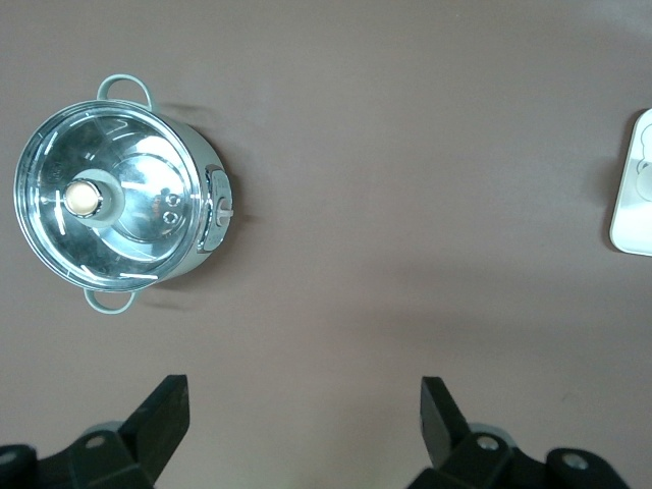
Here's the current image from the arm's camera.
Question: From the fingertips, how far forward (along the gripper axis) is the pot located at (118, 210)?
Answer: 12.3 inches.

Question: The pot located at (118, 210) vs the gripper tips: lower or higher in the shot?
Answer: Higher.

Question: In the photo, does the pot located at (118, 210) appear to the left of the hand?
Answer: Yes.

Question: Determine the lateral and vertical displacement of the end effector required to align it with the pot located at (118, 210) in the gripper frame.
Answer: Left by 9.5 inches and up by 3.2 inches.

